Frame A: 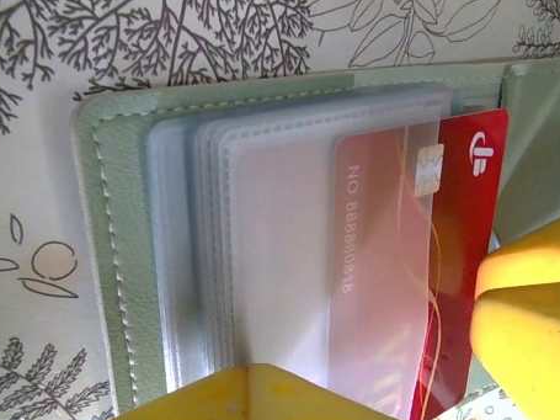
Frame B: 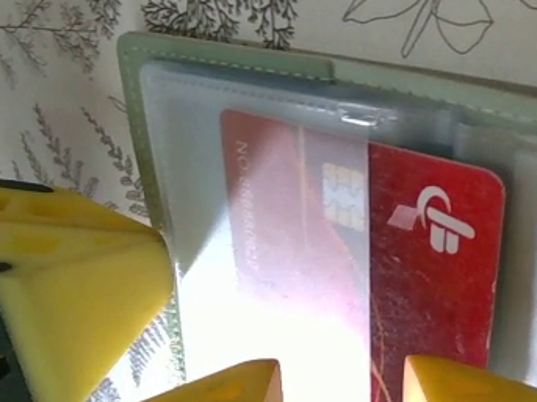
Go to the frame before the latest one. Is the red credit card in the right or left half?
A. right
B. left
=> A
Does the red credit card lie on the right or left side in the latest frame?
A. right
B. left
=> A
